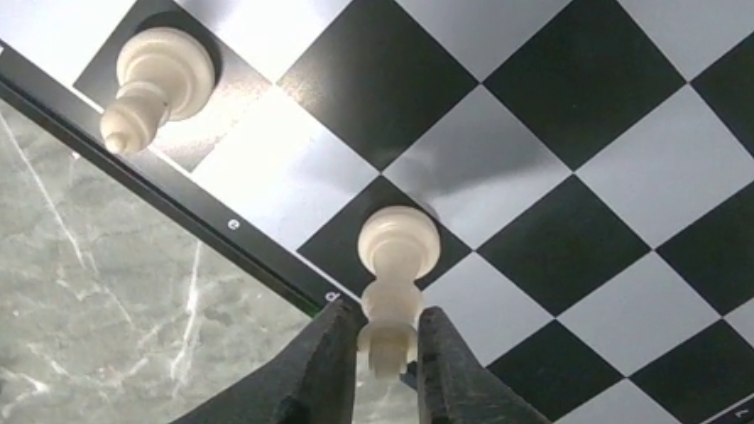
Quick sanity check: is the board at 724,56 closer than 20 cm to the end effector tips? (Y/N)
Y.
